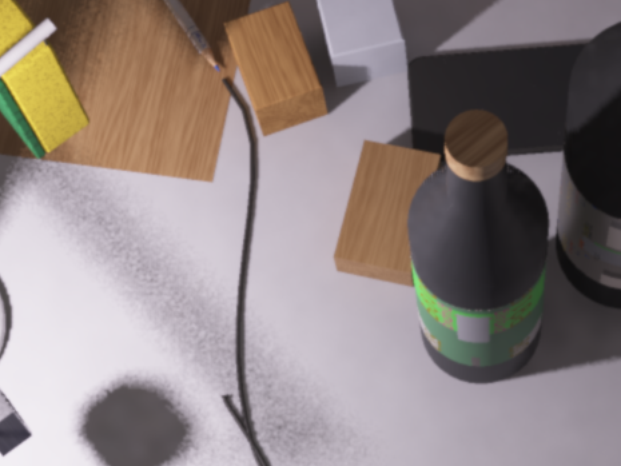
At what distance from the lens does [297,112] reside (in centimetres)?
119.8

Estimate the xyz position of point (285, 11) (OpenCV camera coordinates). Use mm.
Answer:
(-16, -143, 1195)

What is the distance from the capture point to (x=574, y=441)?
1.127m

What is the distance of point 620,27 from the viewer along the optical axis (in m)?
0.939

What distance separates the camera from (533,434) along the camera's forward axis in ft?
3.710

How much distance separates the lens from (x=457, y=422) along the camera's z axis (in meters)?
1.138

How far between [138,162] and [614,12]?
332 mm

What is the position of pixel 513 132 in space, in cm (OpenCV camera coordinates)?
(13.1, -6.5, 119.2)

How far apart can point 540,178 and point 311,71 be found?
6.40 inches

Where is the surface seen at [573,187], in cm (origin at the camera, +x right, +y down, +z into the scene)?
(14.7, -2.5, 102.4)

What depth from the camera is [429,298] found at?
1025 millimetres

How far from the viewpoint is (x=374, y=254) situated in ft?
3.777

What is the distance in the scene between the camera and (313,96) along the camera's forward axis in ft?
3.884

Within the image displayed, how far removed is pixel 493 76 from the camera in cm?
120.7
